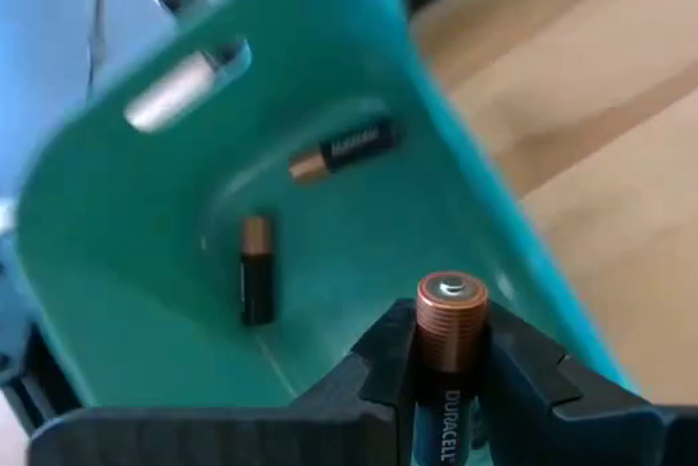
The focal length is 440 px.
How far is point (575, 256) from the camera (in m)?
0.189
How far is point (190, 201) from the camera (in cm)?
19.4
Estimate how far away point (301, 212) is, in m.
0.200
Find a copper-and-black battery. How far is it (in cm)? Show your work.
Location: (369, 139)
Edges: (290, 173), (393, 128)
Size in the image = sqrt((393 - 290)^2 + (173 - 128)^2) = 112 px
Physical size: about 4.9 cm
Distance from the camera = focal length * physical size / size in the image = 440 * 4.9 / 112 = 19.2 cm
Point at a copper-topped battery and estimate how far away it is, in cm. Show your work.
Location: (452, 292)
Edges: (447, 371), (454, 272)
Size in the image = sqrt((454 - 447)^2 + (371 - 272)^2) = 99 px
Physical size: about 2.0 cm
Distance from the camera = focal length * physical size / size in the image = 440 * 2.0 / 99 = 8.9 cm
